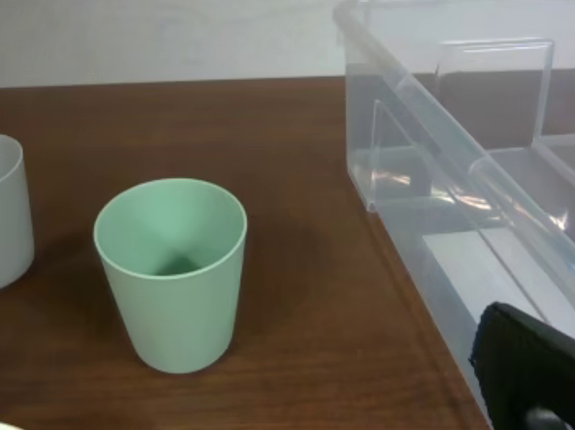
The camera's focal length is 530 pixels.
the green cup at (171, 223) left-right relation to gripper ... left
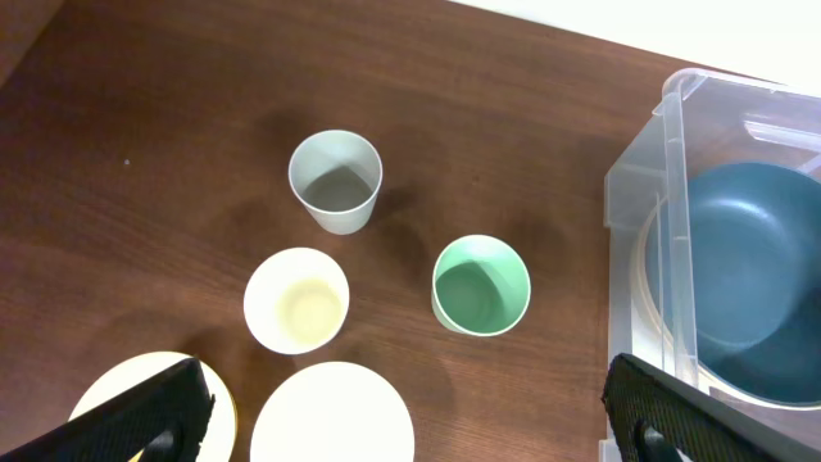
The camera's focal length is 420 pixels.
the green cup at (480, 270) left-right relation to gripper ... right
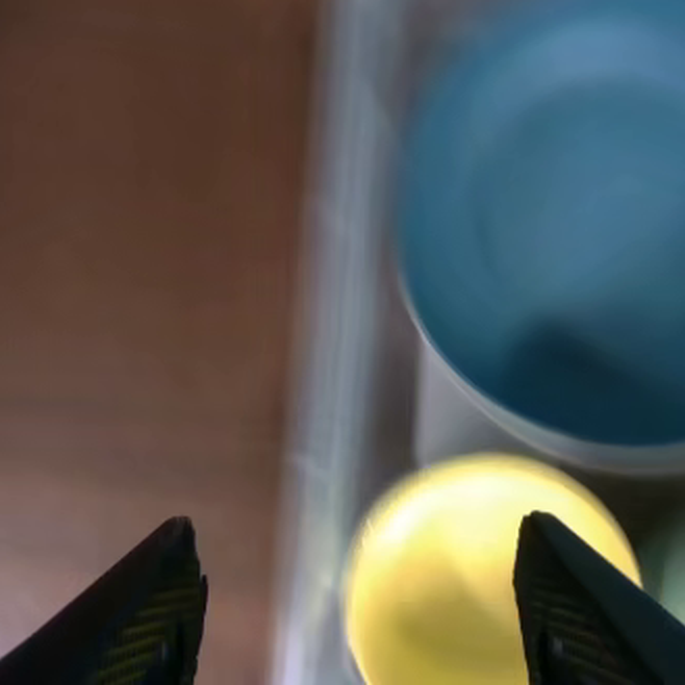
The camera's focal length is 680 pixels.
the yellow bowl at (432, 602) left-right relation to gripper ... right
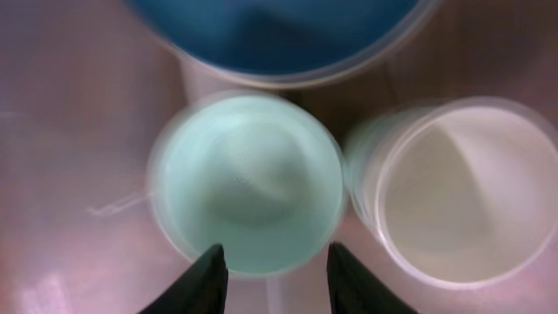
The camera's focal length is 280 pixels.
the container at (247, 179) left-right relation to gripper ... left
